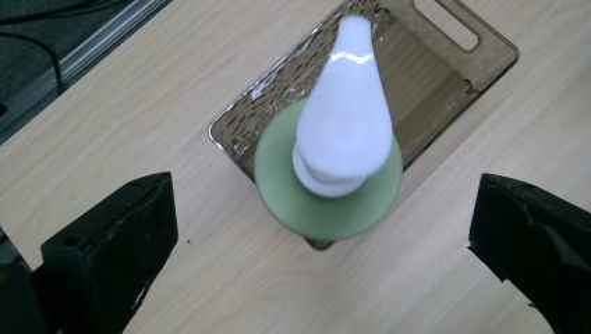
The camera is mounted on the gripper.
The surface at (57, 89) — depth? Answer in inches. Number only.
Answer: 42.3
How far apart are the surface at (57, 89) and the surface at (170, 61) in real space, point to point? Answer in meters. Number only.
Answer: 0.995
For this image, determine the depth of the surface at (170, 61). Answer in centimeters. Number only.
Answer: 37.9
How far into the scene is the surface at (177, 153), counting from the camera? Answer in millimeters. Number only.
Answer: 361
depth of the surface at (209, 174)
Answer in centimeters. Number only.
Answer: 35.5
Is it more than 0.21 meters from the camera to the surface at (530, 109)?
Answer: Yes.
